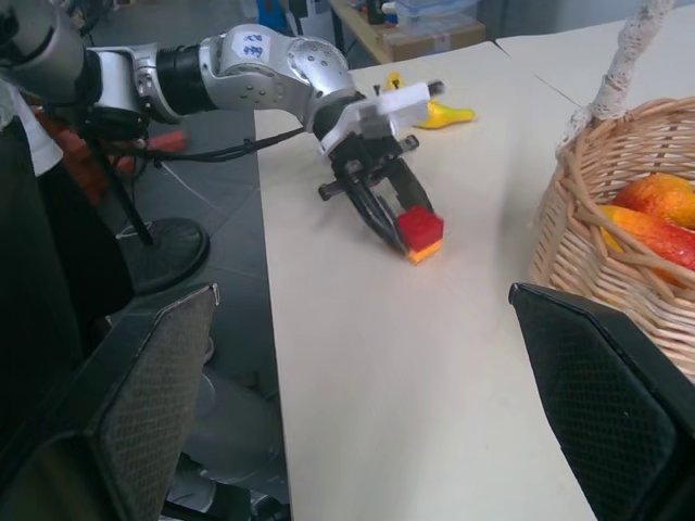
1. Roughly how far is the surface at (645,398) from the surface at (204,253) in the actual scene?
52.4 inches
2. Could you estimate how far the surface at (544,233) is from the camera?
10.9 inches
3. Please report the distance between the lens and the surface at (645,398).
2.4 inches
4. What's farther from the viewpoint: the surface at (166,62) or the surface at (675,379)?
the surface at (166,62)
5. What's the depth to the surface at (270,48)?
13.6 inches
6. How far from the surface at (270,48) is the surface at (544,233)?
9.9 inches
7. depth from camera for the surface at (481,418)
10.1 inches
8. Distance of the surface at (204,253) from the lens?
51.6 inches
